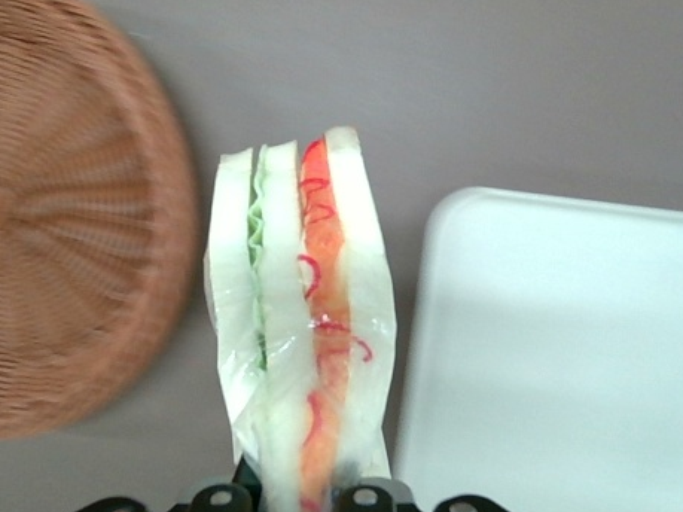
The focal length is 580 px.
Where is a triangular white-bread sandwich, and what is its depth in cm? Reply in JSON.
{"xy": [304, 314], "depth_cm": 13.9}
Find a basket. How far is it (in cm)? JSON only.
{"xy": [33, 185], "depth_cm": 37.8}
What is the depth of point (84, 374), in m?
0.371
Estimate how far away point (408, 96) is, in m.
0.377
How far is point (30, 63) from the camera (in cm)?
36.7
